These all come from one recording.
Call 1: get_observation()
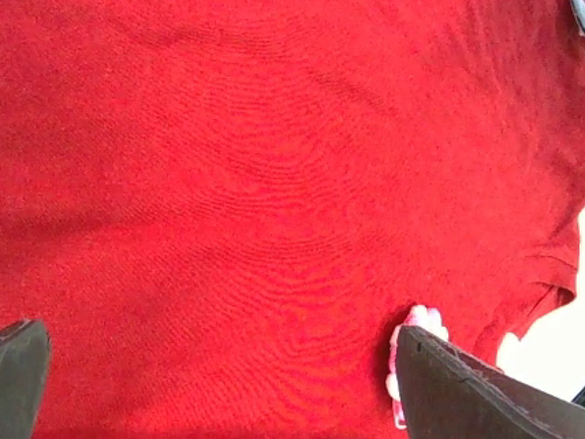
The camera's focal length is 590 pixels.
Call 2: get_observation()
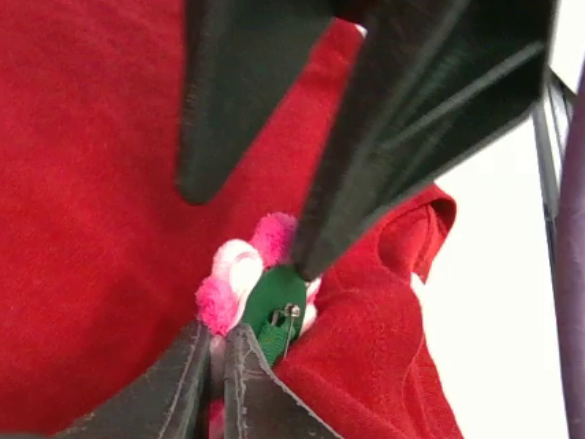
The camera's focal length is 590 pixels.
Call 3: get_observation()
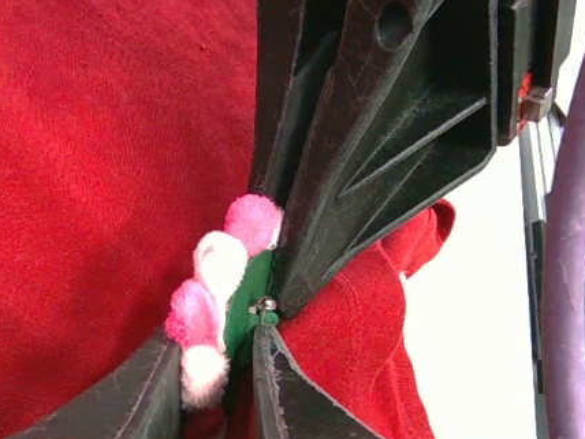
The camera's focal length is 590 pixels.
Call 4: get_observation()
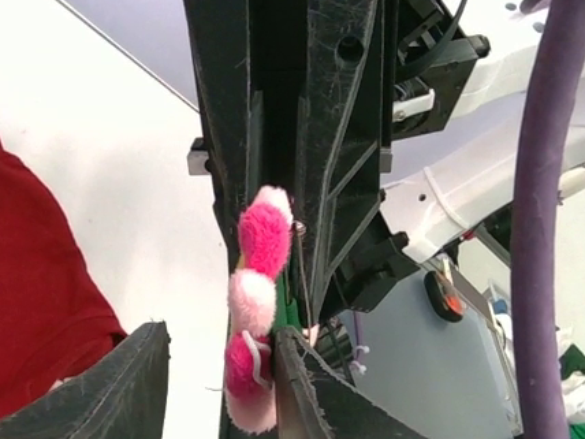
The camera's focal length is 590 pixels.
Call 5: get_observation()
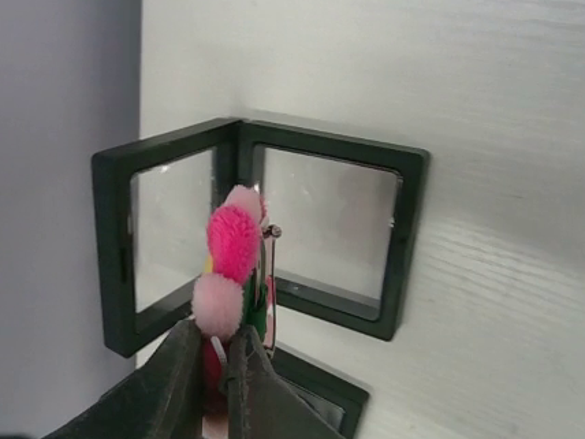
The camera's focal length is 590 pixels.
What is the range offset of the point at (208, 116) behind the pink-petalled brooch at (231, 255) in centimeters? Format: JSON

{"value_cm": 10.2}

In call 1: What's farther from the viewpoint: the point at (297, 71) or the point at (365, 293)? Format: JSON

{"value": "point at (365, 293)"}

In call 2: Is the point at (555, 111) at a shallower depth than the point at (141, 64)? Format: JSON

{"value": false}

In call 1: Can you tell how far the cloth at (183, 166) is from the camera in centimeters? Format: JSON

{"value_cm": 24.2}

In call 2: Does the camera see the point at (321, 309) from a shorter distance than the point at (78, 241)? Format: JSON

{"value": false}

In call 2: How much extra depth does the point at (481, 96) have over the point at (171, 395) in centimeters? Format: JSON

{"value_cm": 7.4}

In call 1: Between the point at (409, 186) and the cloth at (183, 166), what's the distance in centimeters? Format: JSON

{"value_cm": 14.5}

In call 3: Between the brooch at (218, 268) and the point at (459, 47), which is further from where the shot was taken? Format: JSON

{"value": "point at (459, 47)"}

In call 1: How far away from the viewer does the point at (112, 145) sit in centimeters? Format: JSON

{"value_cm": 22.1}

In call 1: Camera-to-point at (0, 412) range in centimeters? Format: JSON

{"value_cm": 11.3}

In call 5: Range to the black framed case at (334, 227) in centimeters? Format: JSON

{"value_cm": 21.6}

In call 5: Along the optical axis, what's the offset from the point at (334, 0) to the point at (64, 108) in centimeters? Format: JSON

{"value_cm": 3.9}

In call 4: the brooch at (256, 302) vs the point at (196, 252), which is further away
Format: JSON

{"value": "point at (196, 252)"}

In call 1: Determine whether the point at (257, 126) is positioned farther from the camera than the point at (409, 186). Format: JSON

{"value": false}

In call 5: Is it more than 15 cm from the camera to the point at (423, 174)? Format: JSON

{"value": true}

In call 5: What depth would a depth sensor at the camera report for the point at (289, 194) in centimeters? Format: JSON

{"value_cm": 22.1}

